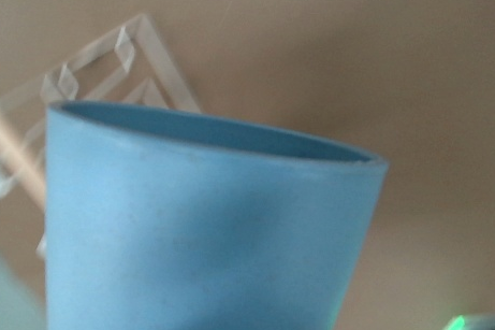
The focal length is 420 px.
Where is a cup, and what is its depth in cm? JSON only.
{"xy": [205, 235], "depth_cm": 7.3}
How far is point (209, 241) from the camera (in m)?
0.073
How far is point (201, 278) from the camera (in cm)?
7.6
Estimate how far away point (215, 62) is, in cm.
39.3
